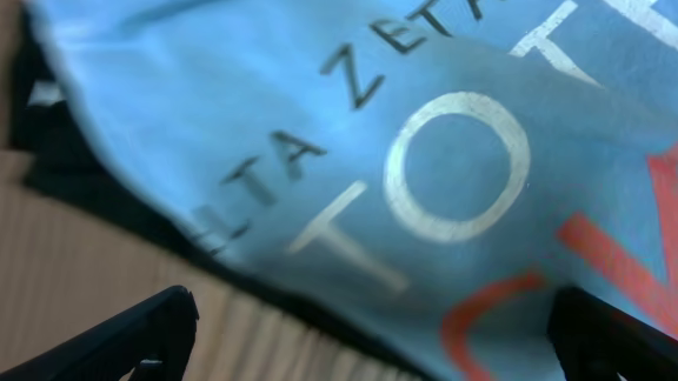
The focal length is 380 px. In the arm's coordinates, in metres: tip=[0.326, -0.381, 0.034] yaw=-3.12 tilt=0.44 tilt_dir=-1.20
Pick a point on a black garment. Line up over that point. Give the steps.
Black garment: at (66, 175)
Spot straight below the gripper: (379, 292)
Offset right in the picture ≈ -0.138 m
Offset up in the picture ≈ 0.030 m
Picture right, in the arm's axes = (cos(yaw), sin(yaw)) = (cos(-3.12), sin(-3.12)) = (-1.000, -0.022)
Picture up, in the arm's axes = (-sin(yaw), cos(yaw)) = (0.022, -1.000)
Move = offset right × picture right + offset up × picture up = -0.138 × (-1.000, -0.022) + 0.030 × (0.022, -1.000) = (0.139, -0.027) m
Goal = tip + move = (0.326, -0.381) + (0.139, -0.027) = (0.465, -0.408) m
Length of the move = √(0.139² + (-0.027)²) = 0.142 m
Lined up before the move (within 0.02 m)? 0.142 ≥ 0.02, so no
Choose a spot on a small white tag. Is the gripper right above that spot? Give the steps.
Small white tag: at (45, 97)
Spot straight below the gripper: (379, 292)
Offset right in the picture ≈ -0.145 m
Offset up in the picture ≈ 0.062 m
Picture right, in the arm's axes = (cos(yaw), sin(yaw)) = (cos(-3.12), sin(-3.12)) = (-1.000, -0.022)
Picture up, in the arm's axes = (-sin(yaw), cos(yaw)) = (0.022, -1.000)
Move = offset right × picture right + offset up × picture up = -0.145 × (-1.000, -0.022) + 0.062 × (0.022, -1.000) = (0.146, -0.059) m
Goal = tip + move = (0.326, -0.381) + (0.146, -0.059) = (0.472, -0.440) m
Length of the move = √(0.146² + (-0.059)²) = 0.157 m
Lined up (within 0.02 m)? 0.157 ≥ 0.02, so no
